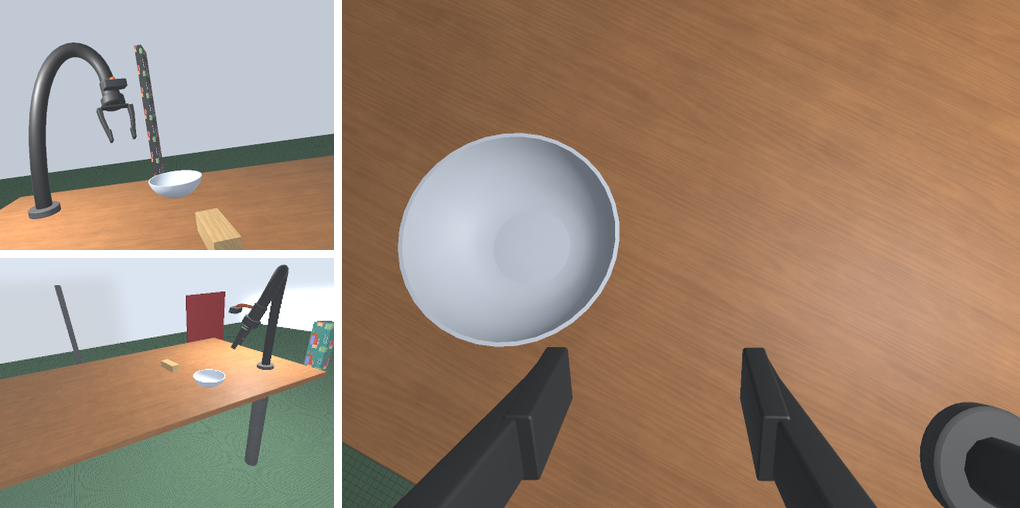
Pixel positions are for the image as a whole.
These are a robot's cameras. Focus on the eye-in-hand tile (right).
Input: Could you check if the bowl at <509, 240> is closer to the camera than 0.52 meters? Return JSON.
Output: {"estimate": true}
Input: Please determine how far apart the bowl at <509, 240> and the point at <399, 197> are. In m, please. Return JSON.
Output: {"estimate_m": 0.106}
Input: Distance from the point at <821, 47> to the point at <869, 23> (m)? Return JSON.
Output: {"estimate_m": 0.056}
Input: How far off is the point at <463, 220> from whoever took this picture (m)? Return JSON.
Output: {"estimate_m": 0.324}
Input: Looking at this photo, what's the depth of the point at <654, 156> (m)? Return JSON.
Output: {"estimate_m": 0.354}
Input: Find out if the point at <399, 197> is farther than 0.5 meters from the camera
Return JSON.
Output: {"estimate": false}
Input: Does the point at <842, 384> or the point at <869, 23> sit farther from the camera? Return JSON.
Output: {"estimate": "point at <869, 23>"}
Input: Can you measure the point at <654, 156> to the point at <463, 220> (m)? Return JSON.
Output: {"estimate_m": 0.169}
